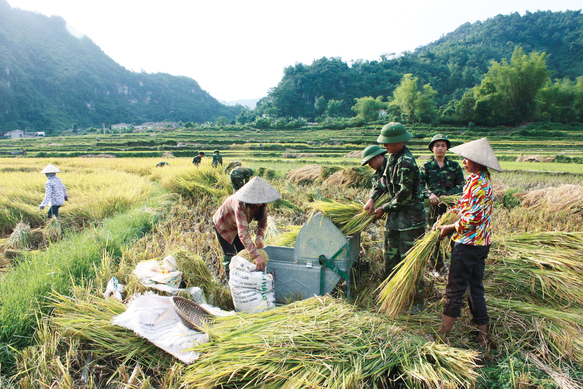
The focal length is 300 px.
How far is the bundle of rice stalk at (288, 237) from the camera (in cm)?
318.8
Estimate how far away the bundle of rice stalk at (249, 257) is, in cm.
254.5
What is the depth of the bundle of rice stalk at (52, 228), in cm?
456.6
